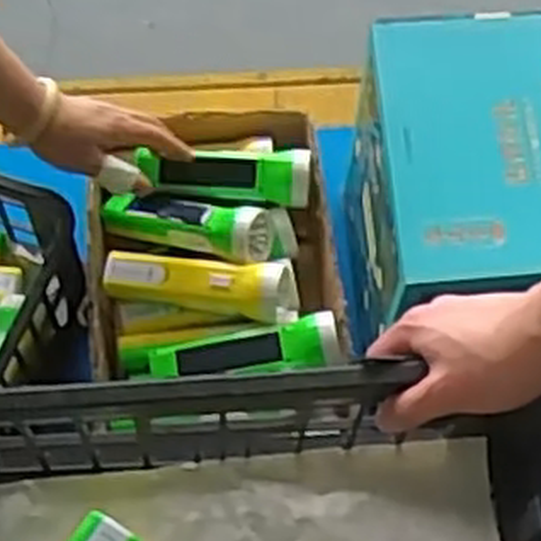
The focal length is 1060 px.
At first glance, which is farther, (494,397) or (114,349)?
(114,349)

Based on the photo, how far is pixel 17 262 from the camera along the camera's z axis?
101.1 centimetres

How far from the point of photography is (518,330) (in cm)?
53.7

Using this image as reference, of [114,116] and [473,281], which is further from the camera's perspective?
[114,116]

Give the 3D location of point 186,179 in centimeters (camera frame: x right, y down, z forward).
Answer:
(-7.8, -8.4, 99.7)

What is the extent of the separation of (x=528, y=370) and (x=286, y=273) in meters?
0.425

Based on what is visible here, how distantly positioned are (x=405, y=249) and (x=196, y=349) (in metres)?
0.243

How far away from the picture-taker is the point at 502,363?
0.544 metres

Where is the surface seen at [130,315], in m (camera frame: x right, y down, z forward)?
(-0.130, 0.042, 0.987)

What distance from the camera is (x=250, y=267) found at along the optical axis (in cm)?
94.1

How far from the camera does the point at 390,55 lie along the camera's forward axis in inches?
32.61

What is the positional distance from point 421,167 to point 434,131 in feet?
0.109

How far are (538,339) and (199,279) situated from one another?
0.464m

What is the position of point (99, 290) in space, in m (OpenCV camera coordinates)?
(-0.155, 0.018, 0.968)

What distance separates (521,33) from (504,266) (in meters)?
0.206

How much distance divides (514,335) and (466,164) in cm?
28.0

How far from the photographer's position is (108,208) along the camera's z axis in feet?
3.312

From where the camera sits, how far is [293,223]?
3.380 ft

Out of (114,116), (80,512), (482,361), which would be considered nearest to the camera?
(482,361)

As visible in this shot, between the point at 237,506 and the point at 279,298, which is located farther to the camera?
the point at 279,298

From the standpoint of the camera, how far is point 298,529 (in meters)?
0.660

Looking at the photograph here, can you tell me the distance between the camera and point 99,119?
894 millimetres

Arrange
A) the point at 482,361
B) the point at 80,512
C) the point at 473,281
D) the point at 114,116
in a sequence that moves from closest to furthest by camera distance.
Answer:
the point at 482,361 → the point at 80,512 → the point at 473,281 → the point at 114,116
